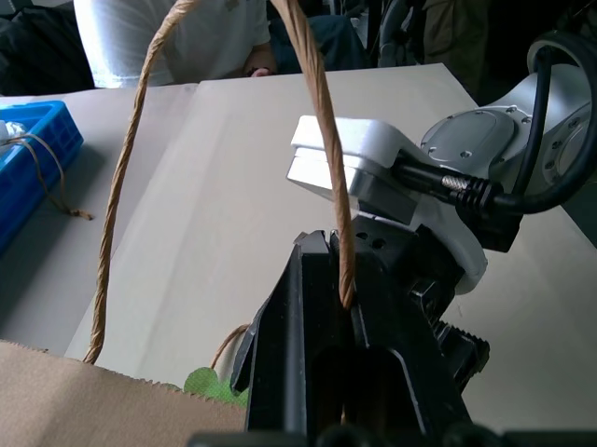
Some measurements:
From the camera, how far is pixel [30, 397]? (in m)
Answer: 0.114
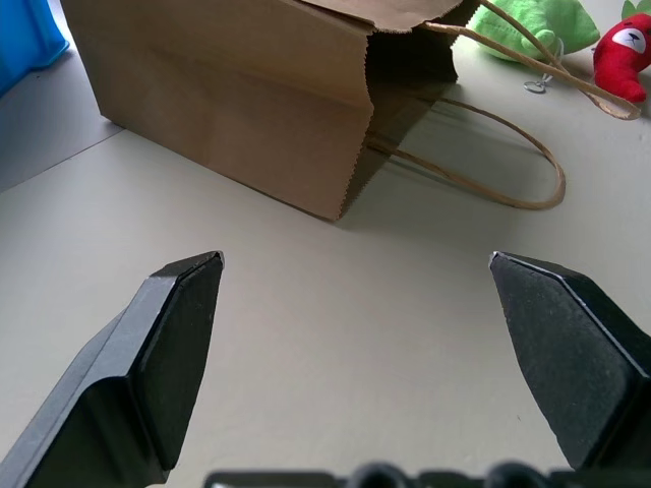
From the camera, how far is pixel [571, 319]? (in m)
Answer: 0.073
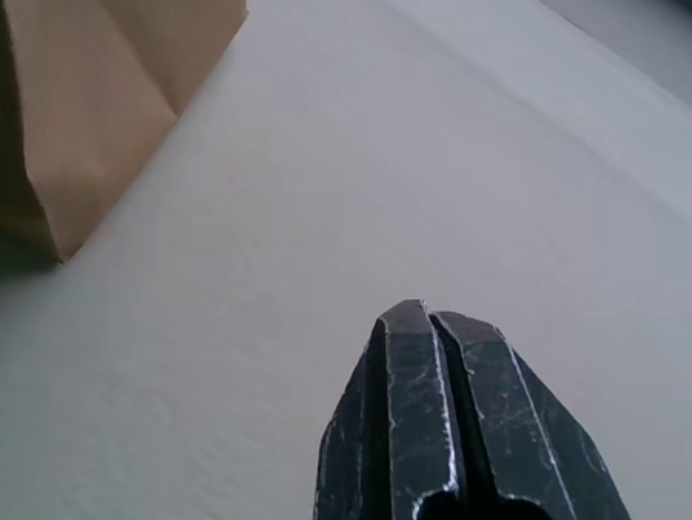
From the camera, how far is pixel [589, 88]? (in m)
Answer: 0.234
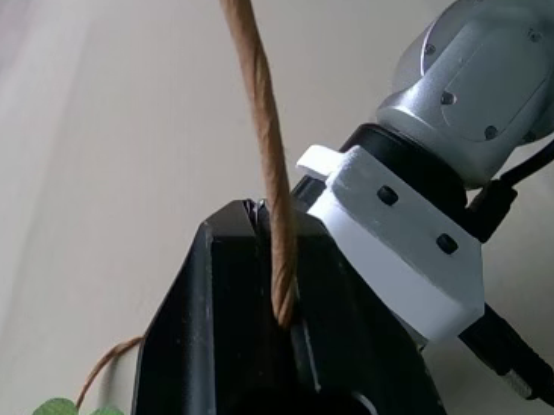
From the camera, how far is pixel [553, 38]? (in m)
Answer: 0.202
